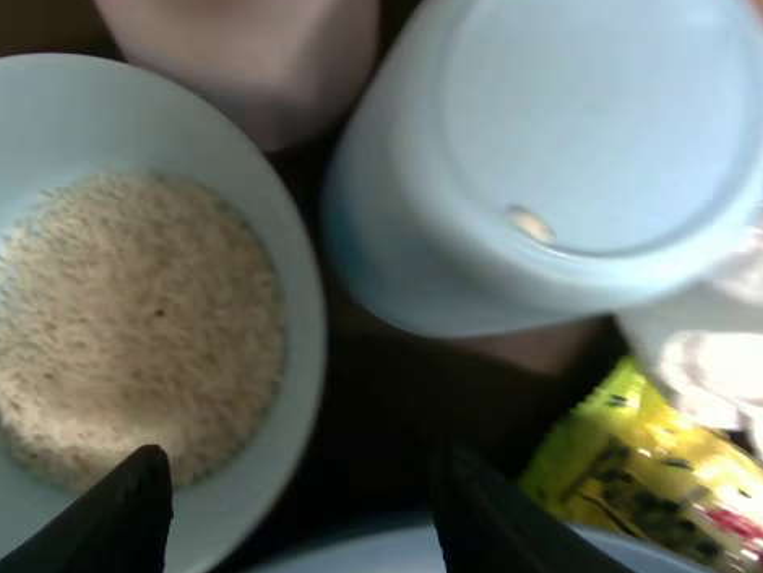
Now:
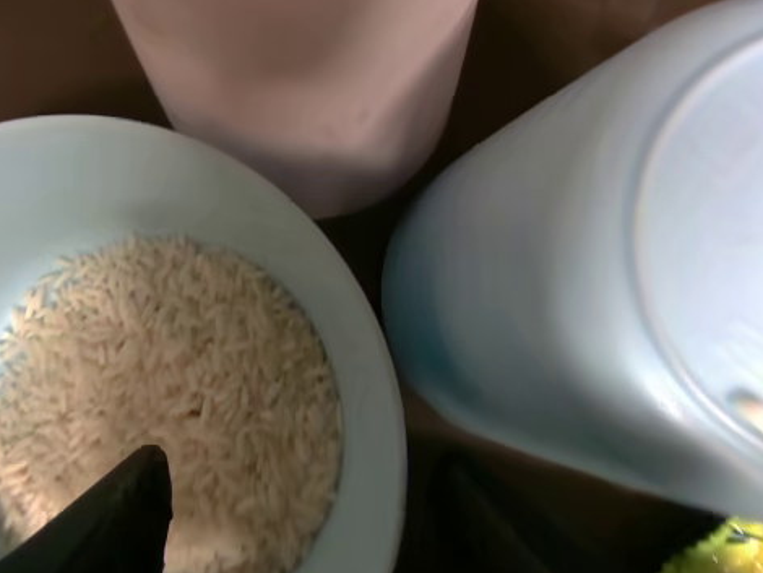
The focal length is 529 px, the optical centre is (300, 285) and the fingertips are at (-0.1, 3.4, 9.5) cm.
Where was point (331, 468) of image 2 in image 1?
[277, 355]
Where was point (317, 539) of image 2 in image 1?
[268, 414]
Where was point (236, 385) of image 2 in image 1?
[195, 289]
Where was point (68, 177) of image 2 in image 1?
[44, 112]
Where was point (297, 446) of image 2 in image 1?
[247, 338]
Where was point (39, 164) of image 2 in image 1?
[19, 101]
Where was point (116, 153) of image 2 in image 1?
[81, 87]
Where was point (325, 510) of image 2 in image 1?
[273, 390]
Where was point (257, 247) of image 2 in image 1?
[208, 174]
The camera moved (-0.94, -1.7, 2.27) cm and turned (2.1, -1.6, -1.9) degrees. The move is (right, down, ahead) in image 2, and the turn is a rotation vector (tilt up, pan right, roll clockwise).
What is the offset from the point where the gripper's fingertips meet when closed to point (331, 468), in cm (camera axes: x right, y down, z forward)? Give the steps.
Same point in image 1: (277, 355)
Lens distortion: small
With the camera's turn undone = (277, 355) rotated by (-2.1, 1.6, 1.9) degrees = (289, 374)
Shift in y = 374 − 468 = -94 px
Pixels from centre = 374 − 285 = 89 px
Depth = (focal length × move down − pixels from centre × move ahead) ÷ shift = (529 × (-1.7) − 89 × 2.27) ÷ (-94) = (-899.3 − 202.03) ÷ (-94) = -1101.33 ÷ (-94) = 11.7 cm
Right of the camera = (x − centre x) × depth ÷ focal length = (331 − 300) × 11.7 ÷ 529 = 0.7 cm
Down from the camera = (y − centre y) × depth ÷ focal length = (468 − 285) × 11.7 ÷ 529 = 4.0 cm
Offset = (right, down, depth) − fingertips = (0.7, 4.0, 11.7) − (-0.1, 3.4, 9.5) = (0.8, 0.6, 2.2) cm
If I closed now, would that point be between the fingertips? no
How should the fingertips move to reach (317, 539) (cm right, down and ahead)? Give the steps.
Same point in image 1: (268, 414)
Lens distortion: small
With the camera's turn undone = (268, 414) rotated by (-2.1, 1.6, 1.9) degrees = (278, 434)
Shift in y = 434 − 539 = -105 px
Pixels from centre = 434 − 285 = 149 px
Depth = (focal length × move down − pixels from centre × move ahead) ÷ shift = (529 × (-1.7) − 149 × 2.27) ÷ (-105) = (-899.3 − 338.23) ÷ (-105) = -1237.53 ÷ (-105) = 11.8 cm
Right of the camera = (x − centre x) × depth ÷ focal length = (317 − 300) × 11.8 ÷ 529 = 0.4 cm
Down from the camera = (y − centre y) × depth ÷ focal length = (539 − 285) × 11.8 ÷ 529 = 5.7 cm
Offset = (right, down, depth) − fingertips = (0.4, 5.7, 11.8) − (-0.1, 3.4, 9.5) = (0.5, 2.3, 2.3) cm
If I closed now, would that point be between the fingertips? no
